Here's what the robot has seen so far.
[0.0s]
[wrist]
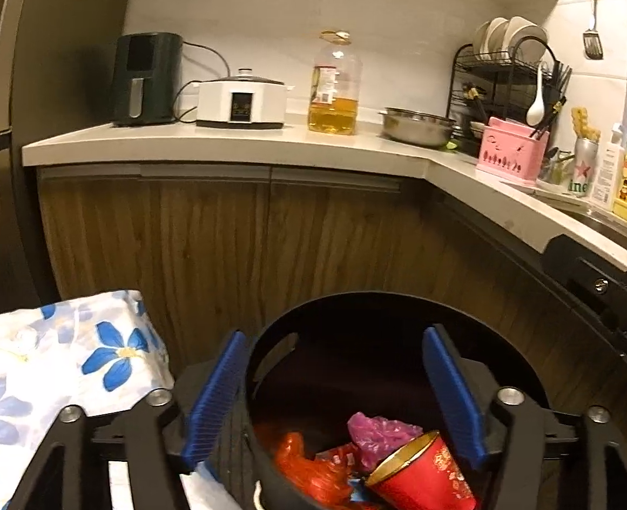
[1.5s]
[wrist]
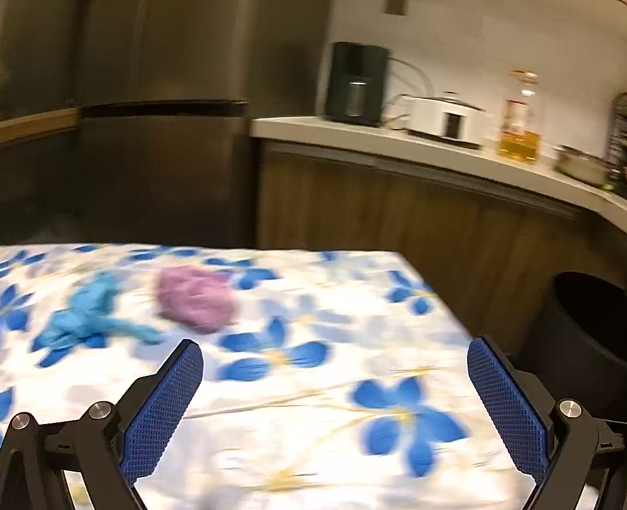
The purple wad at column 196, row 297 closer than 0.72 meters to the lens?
yes
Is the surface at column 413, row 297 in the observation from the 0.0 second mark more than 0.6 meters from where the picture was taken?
no
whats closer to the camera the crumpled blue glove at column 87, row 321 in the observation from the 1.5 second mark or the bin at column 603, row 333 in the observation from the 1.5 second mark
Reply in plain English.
The crumpled blue glove is closest.
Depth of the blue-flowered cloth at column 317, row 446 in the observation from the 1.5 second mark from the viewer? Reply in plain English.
Close to 0.197 meters.
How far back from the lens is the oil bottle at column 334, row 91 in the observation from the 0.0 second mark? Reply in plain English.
About 0.892 meters from the camera.
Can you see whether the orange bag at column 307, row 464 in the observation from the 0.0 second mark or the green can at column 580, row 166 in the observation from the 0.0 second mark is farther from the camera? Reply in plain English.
The green can is the more distant one.
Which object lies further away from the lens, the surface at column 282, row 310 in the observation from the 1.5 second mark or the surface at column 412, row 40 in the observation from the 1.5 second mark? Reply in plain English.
The surface at column 412, row 40 in the observation from the 1.5 second mark is more distant.
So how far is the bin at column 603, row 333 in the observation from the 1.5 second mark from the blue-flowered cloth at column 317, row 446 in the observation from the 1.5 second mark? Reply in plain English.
It's about 0.442 meters.
